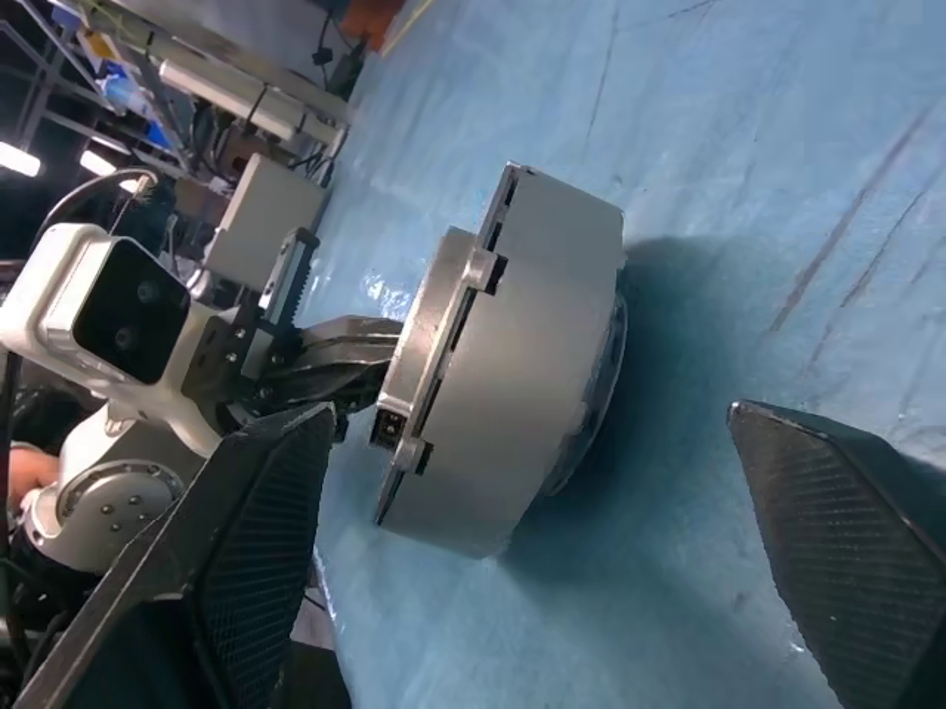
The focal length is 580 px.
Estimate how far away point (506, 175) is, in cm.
12.3
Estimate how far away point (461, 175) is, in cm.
35.1
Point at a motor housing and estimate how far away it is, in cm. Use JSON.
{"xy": [549, 355], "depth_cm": 11.7}
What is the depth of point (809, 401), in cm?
10.8
